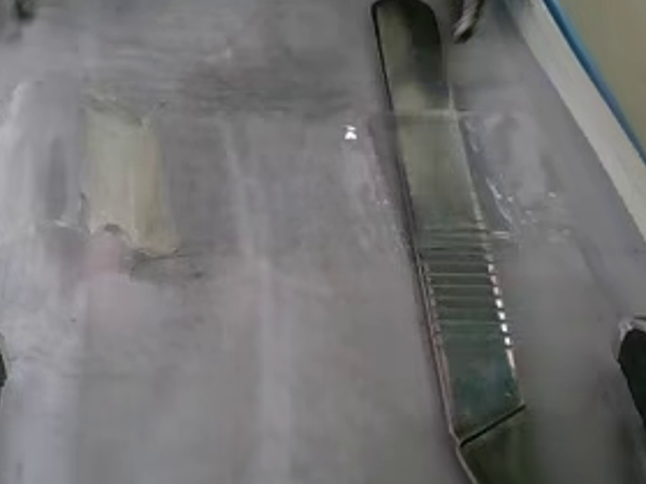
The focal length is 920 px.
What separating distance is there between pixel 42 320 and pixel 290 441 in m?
0.033

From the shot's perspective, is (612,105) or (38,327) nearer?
(38,327)

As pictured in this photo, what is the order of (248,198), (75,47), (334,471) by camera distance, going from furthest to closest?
(75,47)
(248,198)
(334,471)

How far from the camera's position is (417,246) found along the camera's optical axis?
0.120 metres

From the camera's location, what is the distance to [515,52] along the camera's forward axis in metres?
0.153

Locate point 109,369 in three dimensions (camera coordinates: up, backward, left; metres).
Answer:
(-0.014, -0.102, 0.024)

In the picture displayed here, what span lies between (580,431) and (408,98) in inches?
2.39

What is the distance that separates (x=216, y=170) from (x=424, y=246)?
3.0cm

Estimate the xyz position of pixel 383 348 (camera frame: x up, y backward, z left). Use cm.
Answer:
(-1.2, -10.8, -0.7)

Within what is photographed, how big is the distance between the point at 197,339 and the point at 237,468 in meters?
0.018

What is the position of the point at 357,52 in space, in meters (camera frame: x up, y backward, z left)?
(0.031, -0.151, -0.005)

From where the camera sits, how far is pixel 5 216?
0.117m

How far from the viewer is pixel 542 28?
15.9cm

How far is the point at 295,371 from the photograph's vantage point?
0.105 m

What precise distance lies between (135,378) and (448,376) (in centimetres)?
3.5

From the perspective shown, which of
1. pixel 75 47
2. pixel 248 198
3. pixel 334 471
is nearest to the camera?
pixel 334 471

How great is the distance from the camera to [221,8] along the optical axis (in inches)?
6.16

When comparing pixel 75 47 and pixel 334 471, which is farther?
pixel 75 47

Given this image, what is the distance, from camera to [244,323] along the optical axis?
0.109m

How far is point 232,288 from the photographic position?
11.2cm

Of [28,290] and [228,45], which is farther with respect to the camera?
[228,45]

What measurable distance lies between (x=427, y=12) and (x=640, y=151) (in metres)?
0.044

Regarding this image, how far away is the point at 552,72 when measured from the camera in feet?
0.489
